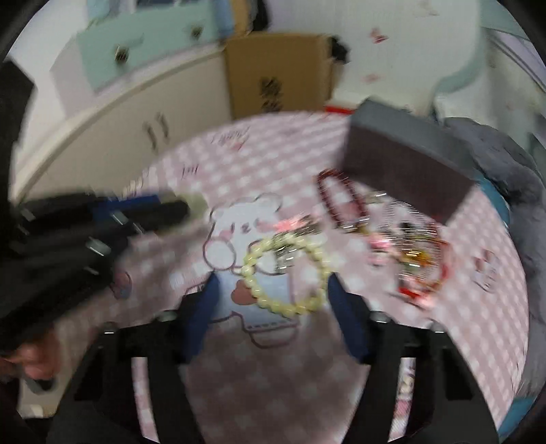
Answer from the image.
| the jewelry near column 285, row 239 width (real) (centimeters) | 6.4 |
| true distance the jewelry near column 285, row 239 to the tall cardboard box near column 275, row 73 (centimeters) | 88.7 |
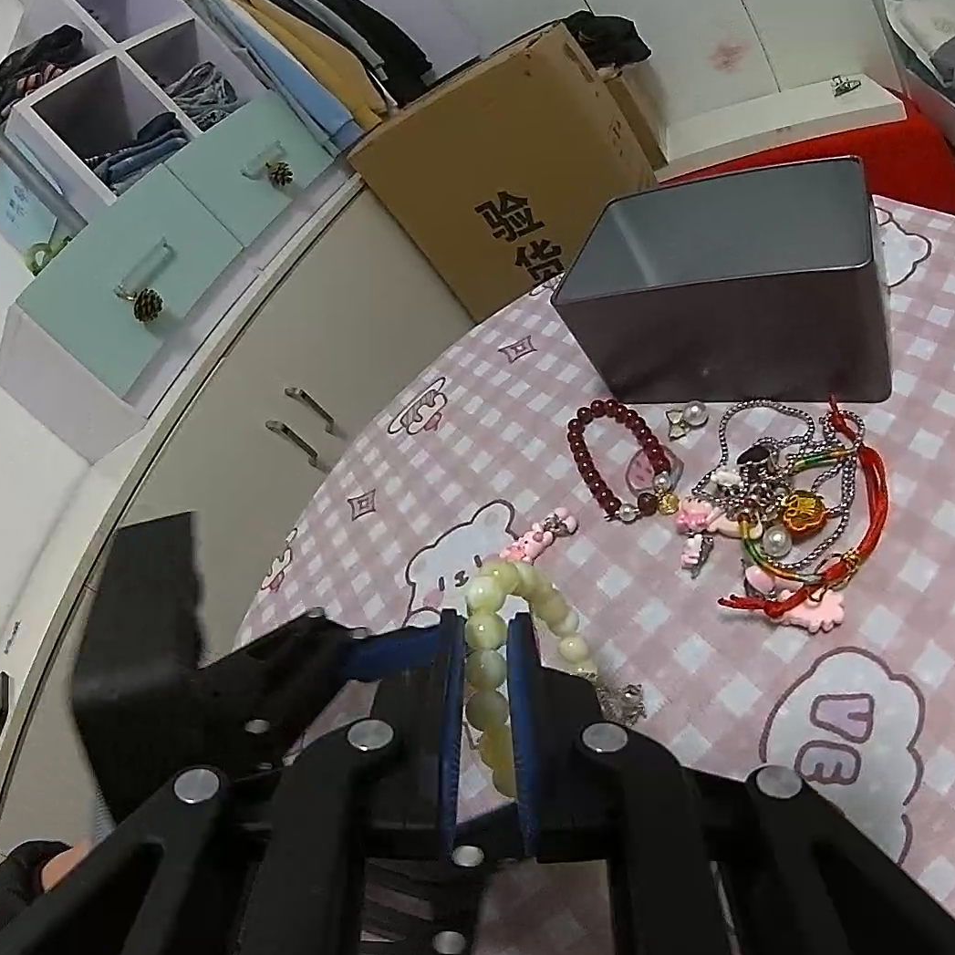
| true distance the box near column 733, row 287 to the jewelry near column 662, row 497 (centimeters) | 9.3 |
